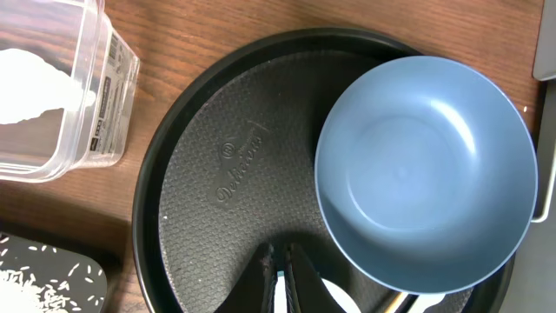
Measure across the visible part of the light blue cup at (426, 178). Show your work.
Real span ≈ 19.9 cm
Edge pixels: (426, 56), (426, 293)
Span in the image = 293 − 56 = 237 px
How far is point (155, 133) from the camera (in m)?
0.247
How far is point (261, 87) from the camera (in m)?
0.274
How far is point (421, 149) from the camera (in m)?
0.285
